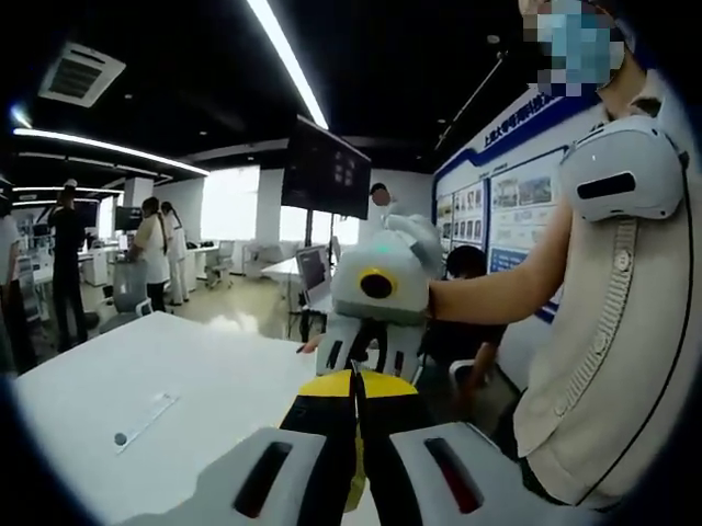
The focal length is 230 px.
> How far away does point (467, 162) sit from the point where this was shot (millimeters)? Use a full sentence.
From the viewpoint of this photo, point (467, 162) is 2679 mm away.
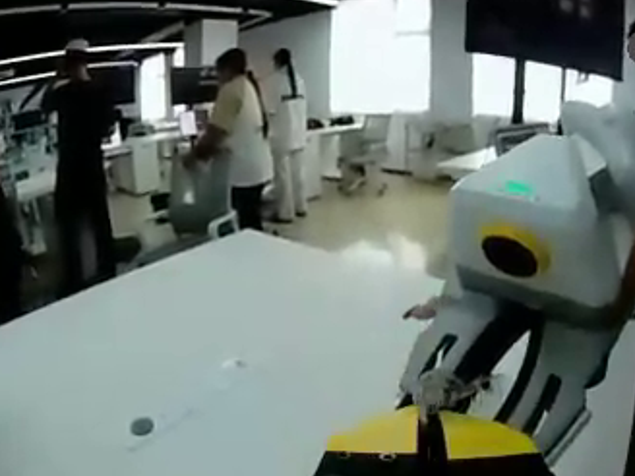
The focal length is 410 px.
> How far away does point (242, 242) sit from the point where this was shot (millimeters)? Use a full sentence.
From the viewpoint of this photo, point (242, 242) is 1282 mm away.
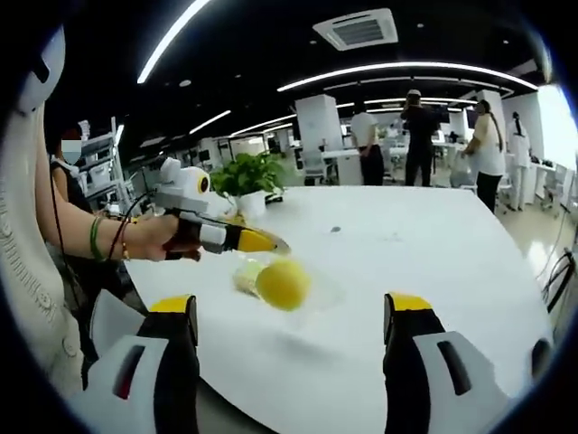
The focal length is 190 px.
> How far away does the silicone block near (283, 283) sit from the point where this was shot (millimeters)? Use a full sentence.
From the viewpoint of this photo, the silicone block near (283, 283) is 231 mm away.
